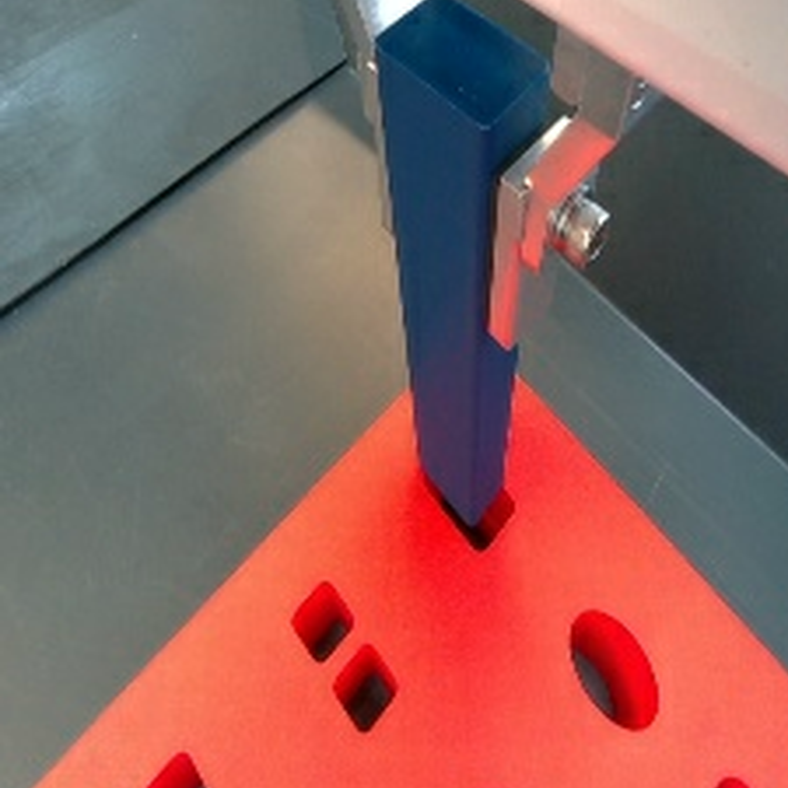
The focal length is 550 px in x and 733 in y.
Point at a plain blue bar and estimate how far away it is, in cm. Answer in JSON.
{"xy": [464, 96], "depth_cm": 10.7}
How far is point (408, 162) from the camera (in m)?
0.126
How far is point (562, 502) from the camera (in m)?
0.234
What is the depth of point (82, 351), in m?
0.306
